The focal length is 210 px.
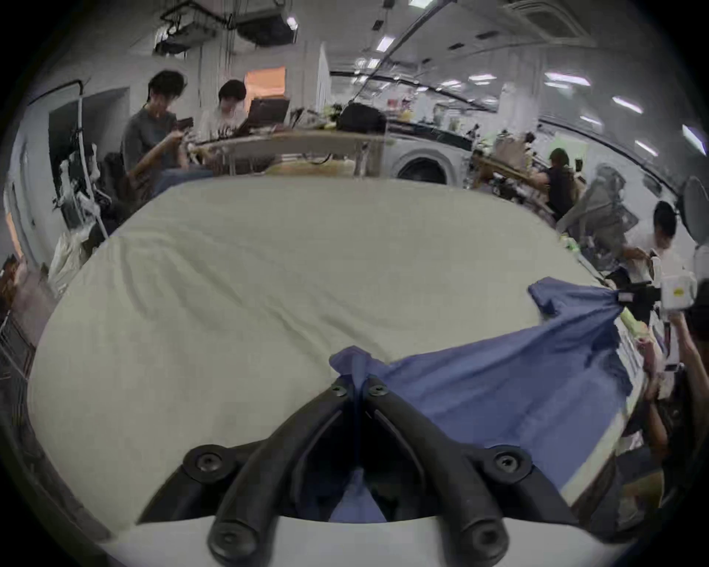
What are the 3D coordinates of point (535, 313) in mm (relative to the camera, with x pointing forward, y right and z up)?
(315, 359, -59)

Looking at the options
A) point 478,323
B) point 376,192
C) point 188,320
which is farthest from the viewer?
point 376,192

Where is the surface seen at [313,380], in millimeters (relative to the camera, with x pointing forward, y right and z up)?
(209, -45, -103)

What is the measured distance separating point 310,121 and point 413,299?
1.17m

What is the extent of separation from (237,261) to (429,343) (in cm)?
33.2

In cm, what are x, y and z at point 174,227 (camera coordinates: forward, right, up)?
(39.7, -46.3, 14.5)

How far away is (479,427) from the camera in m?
0.17

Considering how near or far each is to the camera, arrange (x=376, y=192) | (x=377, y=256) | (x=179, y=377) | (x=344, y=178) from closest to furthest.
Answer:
(x=179, y=377)
(x=377, y=256)
(x=376, y=192)
(x=344, y=178)

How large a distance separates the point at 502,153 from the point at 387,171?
926 millimetres

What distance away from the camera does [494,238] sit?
528 mm

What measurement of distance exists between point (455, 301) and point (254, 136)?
101.8cm

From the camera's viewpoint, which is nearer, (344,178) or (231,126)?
(344,178)

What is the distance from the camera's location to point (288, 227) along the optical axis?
429 millimetres

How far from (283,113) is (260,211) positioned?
1.04 meters

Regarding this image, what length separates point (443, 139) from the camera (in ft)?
3.25

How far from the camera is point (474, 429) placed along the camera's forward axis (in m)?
0.17

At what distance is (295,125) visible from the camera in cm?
94.6

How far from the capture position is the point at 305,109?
91.4 cm

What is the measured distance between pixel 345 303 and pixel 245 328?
13.8 cm

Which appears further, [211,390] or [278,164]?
[278,164]

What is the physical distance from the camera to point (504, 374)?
21.2 centimetres

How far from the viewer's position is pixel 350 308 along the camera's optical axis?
0.939 feet

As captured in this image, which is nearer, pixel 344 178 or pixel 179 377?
pixel 179 377
